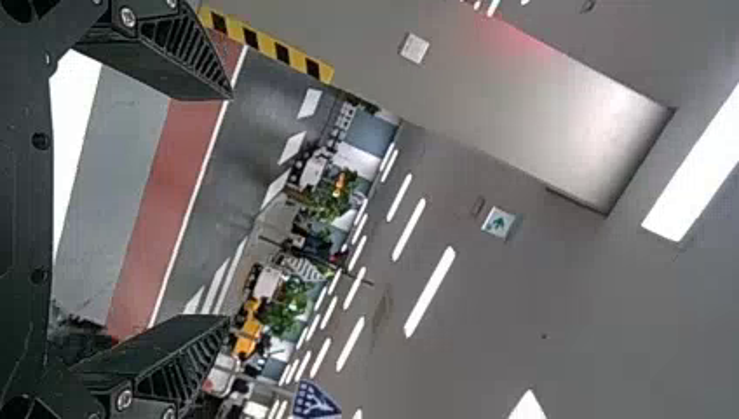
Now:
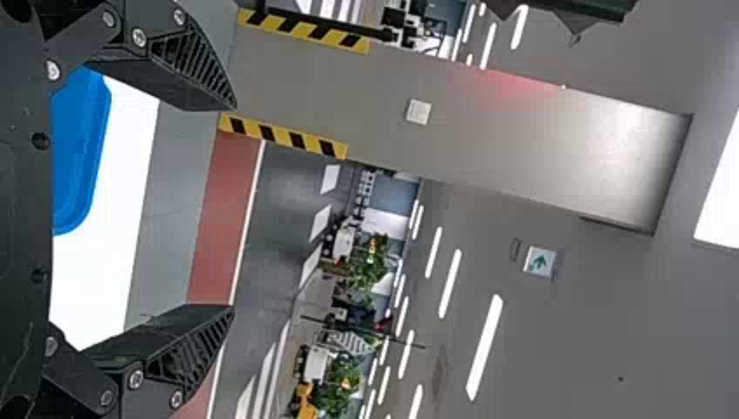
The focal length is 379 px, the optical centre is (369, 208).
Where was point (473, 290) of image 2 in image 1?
[429, 239]
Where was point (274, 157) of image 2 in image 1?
[254, 68]
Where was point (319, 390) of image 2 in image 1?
[266, 307]
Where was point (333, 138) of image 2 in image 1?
[321, 60]
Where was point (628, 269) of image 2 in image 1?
[576, 244]
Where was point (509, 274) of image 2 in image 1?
[467, 230]
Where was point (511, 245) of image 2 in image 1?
[475, 202]
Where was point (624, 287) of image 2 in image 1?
[569, 259]
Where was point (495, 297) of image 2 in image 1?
[449, 249]
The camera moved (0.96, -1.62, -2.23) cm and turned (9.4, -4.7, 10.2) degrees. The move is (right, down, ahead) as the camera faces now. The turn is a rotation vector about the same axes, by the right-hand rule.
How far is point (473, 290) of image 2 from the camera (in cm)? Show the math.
Match in image 1: (429, 239)
Lens distortion: small
Without the rotation = (429, 239) rotated by (-9.4, 4.7, -10.2) degrees = (474, 289)
Shift in x = 474 - 473 = 1 px, too small to triangulate
Depth by eye ≈ 541.6 cm
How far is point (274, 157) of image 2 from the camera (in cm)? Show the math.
Match in image 1: (254, 68)
Lens distortion: small
Without the rotation = (254, 68) rotated by (-9.4, 4.7, -10.2) degrees = (275, 155)
Shift in y = 155 - 157 = -2 px, too small to triangulate
Depth by eye ≈ 376.6 cm
